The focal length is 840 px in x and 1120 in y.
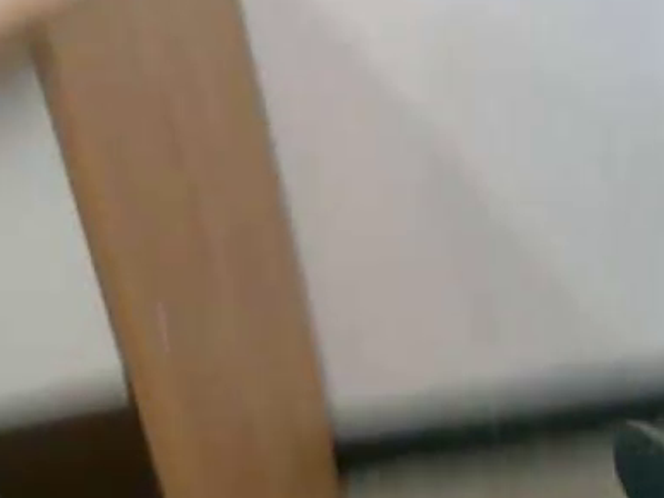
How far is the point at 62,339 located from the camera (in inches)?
18.11

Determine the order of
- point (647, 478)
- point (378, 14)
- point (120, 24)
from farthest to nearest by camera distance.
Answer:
1. point (378, 14)
2. point (120, 24)
3. point (647, 478)

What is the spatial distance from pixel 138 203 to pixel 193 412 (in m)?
0.106

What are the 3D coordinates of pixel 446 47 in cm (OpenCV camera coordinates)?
(9.0, -12.0, 71.8)

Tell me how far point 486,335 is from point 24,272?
18.20 inches

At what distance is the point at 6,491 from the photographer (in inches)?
33.36

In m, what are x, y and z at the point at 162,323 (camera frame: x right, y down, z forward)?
(-0.101, 0.033, 0.487)

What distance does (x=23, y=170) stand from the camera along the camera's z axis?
0.431 meters

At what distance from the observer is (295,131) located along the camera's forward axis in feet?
2.483

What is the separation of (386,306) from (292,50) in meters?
0.196

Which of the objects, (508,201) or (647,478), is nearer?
(647,478)

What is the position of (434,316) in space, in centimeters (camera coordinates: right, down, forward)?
(9.2, 4.9, 79.2)

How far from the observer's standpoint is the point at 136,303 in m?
0.460

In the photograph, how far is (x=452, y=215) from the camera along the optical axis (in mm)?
760

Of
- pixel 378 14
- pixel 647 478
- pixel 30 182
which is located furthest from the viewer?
pixel 378 14

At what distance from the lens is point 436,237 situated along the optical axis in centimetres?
76.9

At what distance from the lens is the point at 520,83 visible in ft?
2.358

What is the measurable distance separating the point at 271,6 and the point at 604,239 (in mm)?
317

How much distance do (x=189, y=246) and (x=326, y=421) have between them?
0.311 m

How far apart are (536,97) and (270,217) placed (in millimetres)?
228

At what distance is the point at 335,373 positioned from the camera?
82.5cm
